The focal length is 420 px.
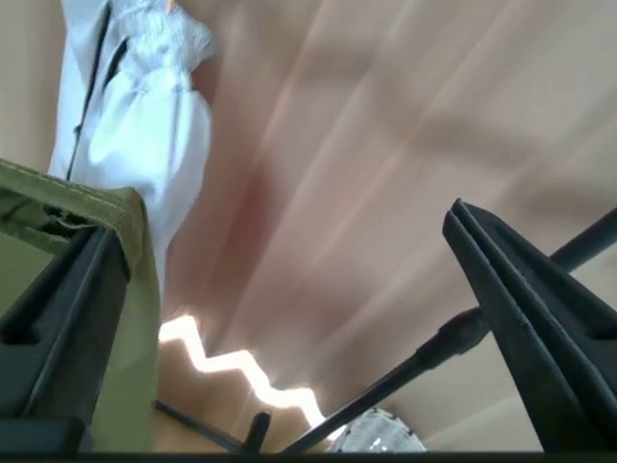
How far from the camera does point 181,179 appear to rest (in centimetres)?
24.3

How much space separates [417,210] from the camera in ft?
2.297

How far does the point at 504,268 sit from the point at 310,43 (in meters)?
0.533

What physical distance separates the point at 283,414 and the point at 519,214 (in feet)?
2.556

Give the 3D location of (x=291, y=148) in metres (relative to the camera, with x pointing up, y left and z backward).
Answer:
(0.133, 0.029, -0.677)

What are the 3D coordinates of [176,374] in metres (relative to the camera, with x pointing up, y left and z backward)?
(-0.370, 0.339, -1.048)

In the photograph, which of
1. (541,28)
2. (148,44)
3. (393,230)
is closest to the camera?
(148,44)

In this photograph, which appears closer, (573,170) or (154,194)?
(154,194)

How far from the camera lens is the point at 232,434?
102.7 centimetres

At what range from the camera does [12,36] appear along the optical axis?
0.661m

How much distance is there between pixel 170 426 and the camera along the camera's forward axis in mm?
973

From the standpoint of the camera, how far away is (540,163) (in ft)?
1.983

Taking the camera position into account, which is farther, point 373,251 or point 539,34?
point 373,251

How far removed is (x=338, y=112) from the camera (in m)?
0.624

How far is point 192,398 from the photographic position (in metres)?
1.031

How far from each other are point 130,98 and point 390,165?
18.91 inches

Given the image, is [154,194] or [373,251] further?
[373,251]

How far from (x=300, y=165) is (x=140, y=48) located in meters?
0.470

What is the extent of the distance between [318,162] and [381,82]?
0.520 feet

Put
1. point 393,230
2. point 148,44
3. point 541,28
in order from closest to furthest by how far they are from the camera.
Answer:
point 148,44, point 541,28, point 393,230

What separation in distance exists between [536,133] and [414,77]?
17.5 cm

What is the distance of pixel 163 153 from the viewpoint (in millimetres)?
226

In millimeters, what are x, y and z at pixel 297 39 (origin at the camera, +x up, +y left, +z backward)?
(261, 15, -571)
